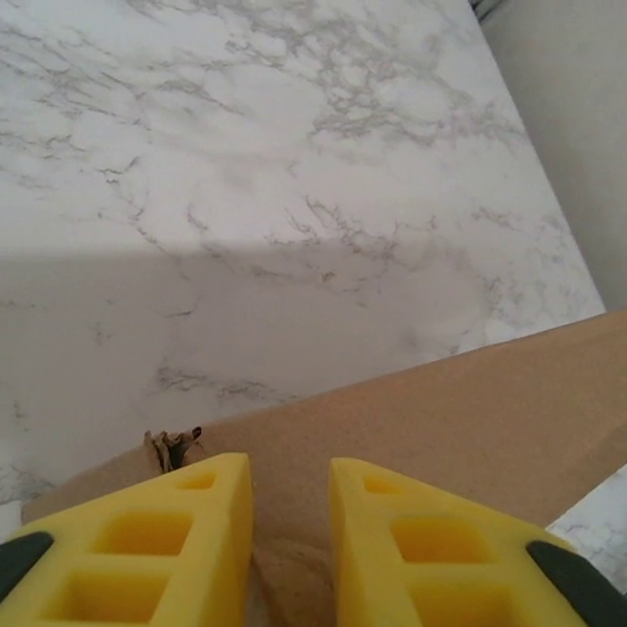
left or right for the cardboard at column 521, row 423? Right
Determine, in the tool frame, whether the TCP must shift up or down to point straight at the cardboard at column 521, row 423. Down
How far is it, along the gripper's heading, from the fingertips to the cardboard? Around 64 mm
